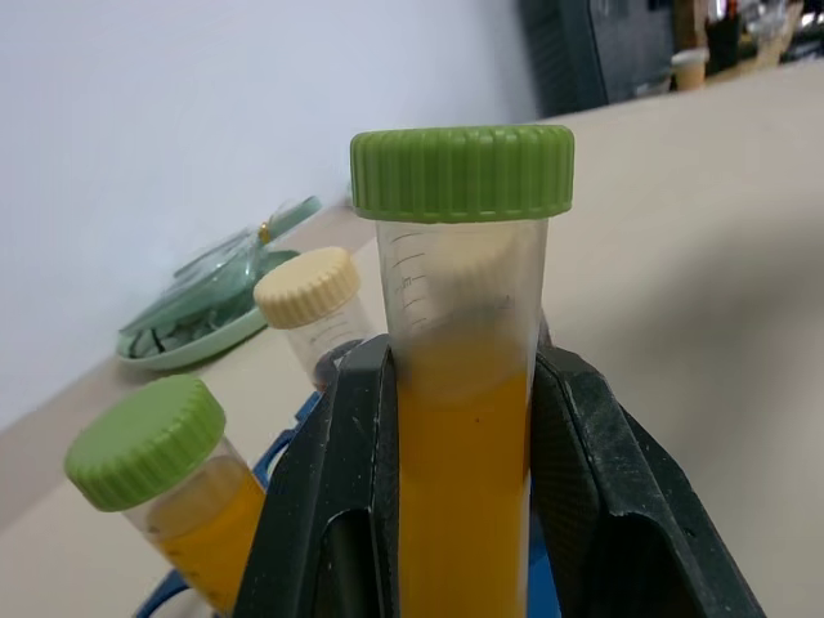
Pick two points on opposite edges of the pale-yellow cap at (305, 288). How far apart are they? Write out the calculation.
Real size ≈ 3.3 cm
Edge pixels: (261, 311), (353, 265)
Size in the image = √((353 - 261)² + (311 - 265)²) = 103 px
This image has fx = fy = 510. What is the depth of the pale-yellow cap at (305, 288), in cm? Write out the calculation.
Depth = focal length × real size / size in the image = 510 × 3.3 / 103 = 16.3 cm
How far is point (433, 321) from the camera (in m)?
0.08
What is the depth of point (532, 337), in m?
0.08
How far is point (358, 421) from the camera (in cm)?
7.0
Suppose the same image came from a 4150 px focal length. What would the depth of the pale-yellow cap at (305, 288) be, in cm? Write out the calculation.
Depth = focal length × real size / size in the image = 4150 × 3.3 / 103 = 133.0 cm
